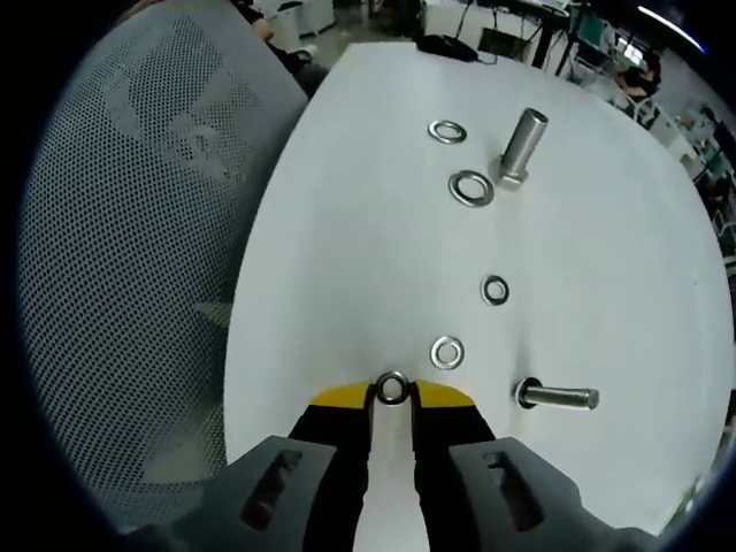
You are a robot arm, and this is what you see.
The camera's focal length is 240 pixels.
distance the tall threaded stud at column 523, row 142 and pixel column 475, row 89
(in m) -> That's roughly 0.185 meters.
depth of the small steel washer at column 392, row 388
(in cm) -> The small steel washer at column 392, row 388 sits about 12.5 centimeters away.
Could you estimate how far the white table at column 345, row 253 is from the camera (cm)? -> It's 15.4 centimeters away.
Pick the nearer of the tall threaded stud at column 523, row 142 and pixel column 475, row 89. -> It looks like the tall threaded stud at column 523, row 142 is nearer.
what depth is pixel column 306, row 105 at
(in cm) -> Maybe 23.5 centimeters.
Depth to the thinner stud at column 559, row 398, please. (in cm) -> Close to 8.0 centimeters.
